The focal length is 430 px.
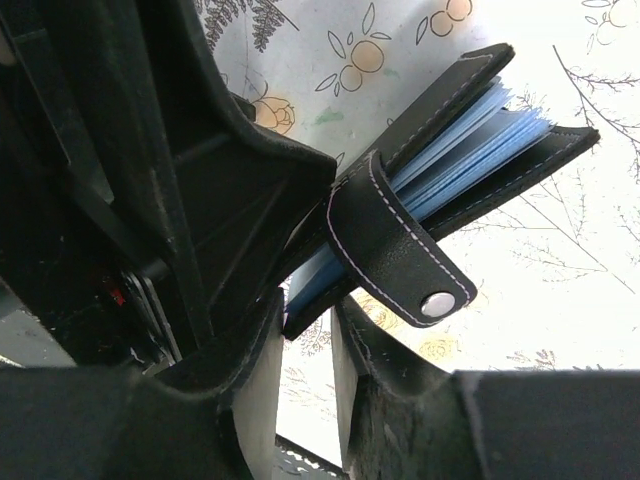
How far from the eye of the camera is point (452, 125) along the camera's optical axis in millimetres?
125

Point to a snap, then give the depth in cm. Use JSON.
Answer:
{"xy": [437, 303], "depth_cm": 12.1}

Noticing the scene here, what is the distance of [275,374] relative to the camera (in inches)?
4.81

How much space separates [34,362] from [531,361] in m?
0.283

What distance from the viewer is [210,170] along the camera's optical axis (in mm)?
85

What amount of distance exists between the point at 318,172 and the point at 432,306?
0.053m

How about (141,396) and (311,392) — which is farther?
(311,392)

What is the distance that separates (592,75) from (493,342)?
14.0 cm

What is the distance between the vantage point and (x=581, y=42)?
0.547 feet

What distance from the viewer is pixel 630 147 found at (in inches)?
7.39

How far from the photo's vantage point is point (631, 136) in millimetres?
185

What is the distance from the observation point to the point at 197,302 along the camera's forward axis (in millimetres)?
90

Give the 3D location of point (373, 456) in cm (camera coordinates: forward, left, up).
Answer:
(6.1, -0.8, -3.1)

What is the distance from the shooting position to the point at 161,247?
0.076 meters

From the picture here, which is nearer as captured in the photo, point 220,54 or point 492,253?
point 220,54

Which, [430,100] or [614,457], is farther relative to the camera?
[430,100]

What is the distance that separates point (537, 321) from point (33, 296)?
0.234 m

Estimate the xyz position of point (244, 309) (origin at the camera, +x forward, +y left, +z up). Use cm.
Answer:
(12.7, 2.2, -2.1)

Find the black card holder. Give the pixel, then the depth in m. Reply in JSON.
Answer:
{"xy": [536, 150], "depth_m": 0.116}
